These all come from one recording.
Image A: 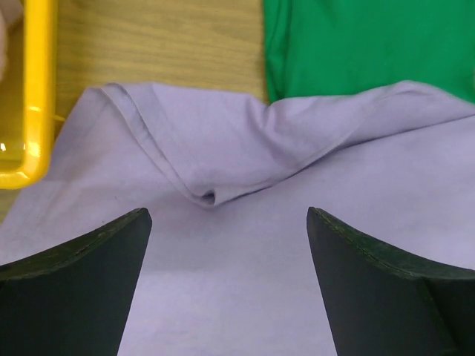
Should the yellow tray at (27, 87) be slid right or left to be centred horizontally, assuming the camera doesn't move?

Right.

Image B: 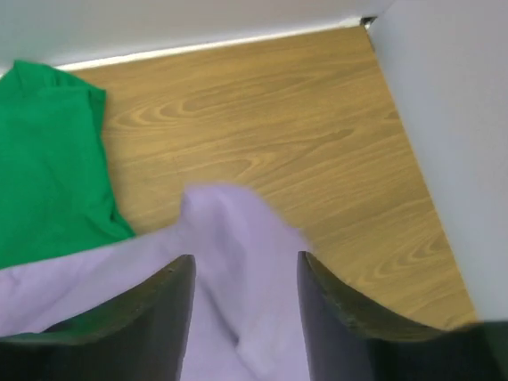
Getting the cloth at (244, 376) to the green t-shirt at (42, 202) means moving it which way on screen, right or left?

Left.

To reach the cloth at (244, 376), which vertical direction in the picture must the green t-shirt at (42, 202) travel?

Down.

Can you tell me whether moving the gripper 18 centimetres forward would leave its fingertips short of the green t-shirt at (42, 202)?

No.

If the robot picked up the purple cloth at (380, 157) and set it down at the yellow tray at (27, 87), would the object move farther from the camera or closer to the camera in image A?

Closer.

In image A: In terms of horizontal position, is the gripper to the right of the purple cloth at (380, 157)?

No.

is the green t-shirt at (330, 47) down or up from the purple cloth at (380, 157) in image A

Up.

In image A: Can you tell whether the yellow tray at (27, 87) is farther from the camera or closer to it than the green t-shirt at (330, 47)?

Closer.

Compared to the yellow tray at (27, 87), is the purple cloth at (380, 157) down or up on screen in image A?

Down.

